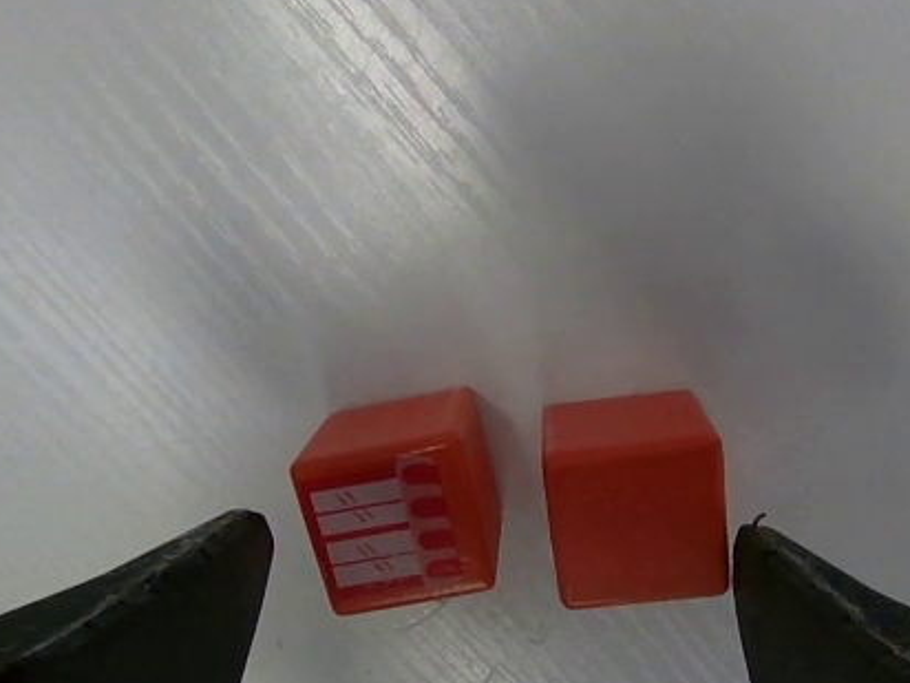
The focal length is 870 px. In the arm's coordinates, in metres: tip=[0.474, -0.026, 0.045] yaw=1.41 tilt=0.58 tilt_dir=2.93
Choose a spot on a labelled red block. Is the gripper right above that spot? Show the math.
Labelled red block: at (635, 467)
Going straight down, the gripper lands at: (494, 538)
Error right in the image ≈ 0.023 m
Error up in the image ≈ 0.014 m
Image right, in the arm's axes = (cos(yaw), sin(yaw)) = (cos(1.41), sin(1.41)) = (0.160, 0.987)
Image up, in the arm's axes = (-sin(yaw), cos(yaw)) = (-0.987, 0.160)
Move = error right × image right + error up × image up = 0.023 × (0.160, 0.987) + 0.014 × (-0.987, 0.160) = (-0.010, 0.025) m
New position = tip + move = (0.474, -0.026) + (-0.010, 0.025) = (0.464, -0.001) m
Length of the move = √((-0.010)² + 0.025²) = 0.027 m
Lined up (within 0.02 m)? 0.027 ≥ 0.02, so no
